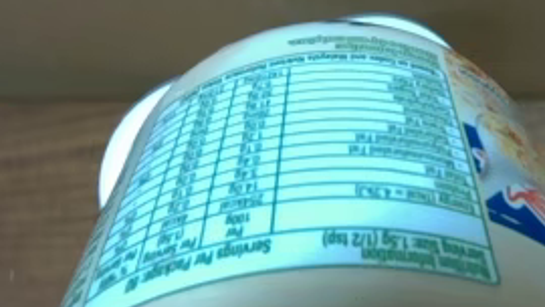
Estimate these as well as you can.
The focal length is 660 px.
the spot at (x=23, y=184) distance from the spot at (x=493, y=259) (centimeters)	25
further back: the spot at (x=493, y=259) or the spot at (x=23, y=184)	spot at (x=23, y=184)
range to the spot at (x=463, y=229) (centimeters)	7
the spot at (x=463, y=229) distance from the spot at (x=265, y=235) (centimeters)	2
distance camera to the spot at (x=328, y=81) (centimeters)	9
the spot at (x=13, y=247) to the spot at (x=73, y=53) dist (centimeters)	8
